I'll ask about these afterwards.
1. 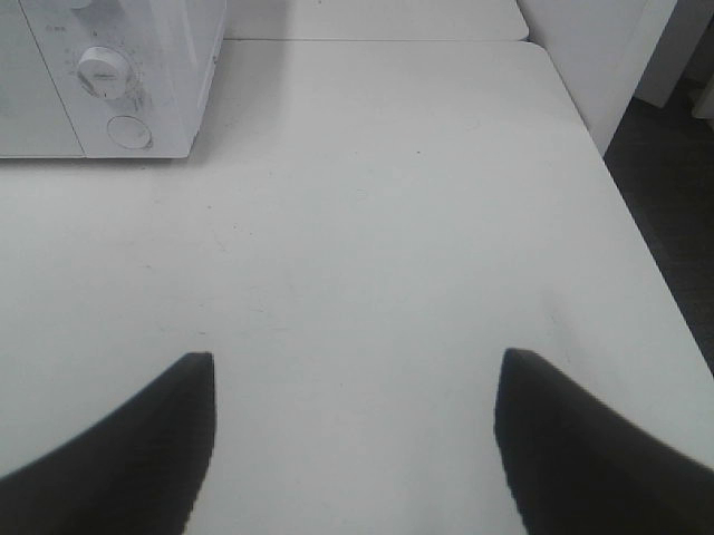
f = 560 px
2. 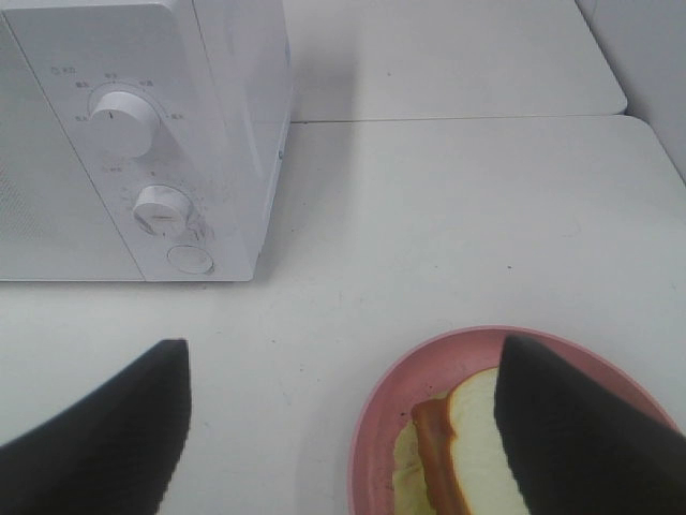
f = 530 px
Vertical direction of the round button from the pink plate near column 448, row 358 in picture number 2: up
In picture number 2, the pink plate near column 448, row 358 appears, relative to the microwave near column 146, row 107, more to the right.
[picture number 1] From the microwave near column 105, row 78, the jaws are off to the right as seen in the photo.
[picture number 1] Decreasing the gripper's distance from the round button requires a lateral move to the left.
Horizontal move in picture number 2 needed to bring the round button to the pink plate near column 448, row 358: right.
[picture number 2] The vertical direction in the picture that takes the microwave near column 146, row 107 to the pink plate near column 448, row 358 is down.
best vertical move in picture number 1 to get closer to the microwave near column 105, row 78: up
